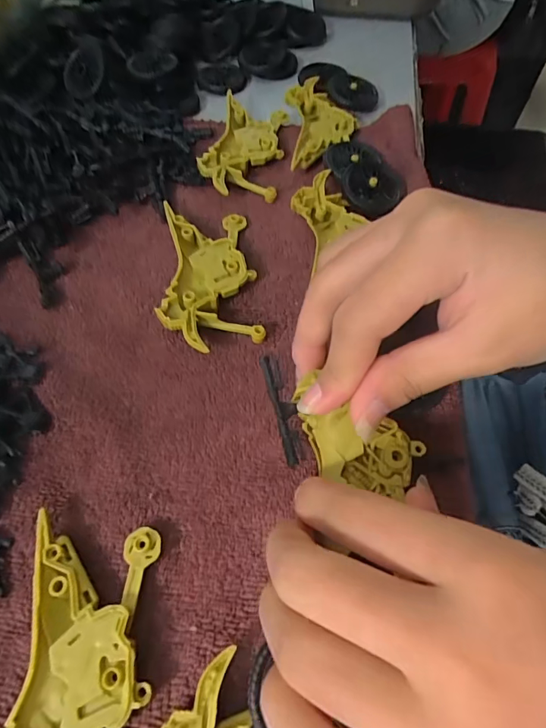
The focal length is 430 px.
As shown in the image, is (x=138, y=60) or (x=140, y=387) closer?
(x=140, y=387)

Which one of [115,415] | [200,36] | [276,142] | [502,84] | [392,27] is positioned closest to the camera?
[115,415]

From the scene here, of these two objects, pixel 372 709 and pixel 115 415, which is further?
pixel 115 415

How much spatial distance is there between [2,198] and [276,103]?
0.22 meters

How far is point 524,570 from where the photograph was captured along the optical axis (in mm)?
98

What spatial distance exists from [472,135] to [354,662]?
1.13 meters

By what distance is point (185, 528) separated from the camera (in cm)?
17.3

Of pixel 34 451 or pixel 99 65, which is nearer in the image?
pixel 34 451

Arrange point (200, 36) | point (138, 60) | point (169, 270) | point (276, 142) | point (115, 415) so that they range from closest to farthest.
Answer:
point (115, 415) < point (169, 270) < point (276, 142) < point (138, 60) < point (200, 36)

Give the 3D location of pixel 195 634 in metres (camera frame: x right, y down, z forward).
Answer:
(-0.028, 0.098, 0.154)

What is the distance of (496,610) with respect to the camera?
0.09m

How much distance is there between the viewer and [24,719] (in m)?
0.14

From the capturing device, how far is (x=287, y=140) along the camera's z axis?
297mm

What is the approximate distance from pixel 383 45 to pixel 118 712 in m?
0.53

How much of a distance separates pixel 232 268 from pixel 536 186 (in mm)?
1078

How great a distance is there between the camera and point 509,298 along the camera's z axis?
13.7 centimetres

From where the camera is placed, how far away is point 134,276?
23.6 cm

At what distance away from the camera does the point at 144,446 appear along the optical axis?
189 millimetres

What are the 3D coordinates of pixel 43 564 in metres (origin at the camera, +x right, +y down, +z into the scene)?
(-0.085, 0.074, 0.158)

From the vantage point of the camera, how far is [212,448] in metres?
0.19

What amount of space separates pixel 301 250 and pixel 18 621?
214 mm

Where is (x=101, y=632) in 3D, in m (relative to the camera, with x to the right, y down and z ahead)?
(-0.059, 0.093, 0.147)
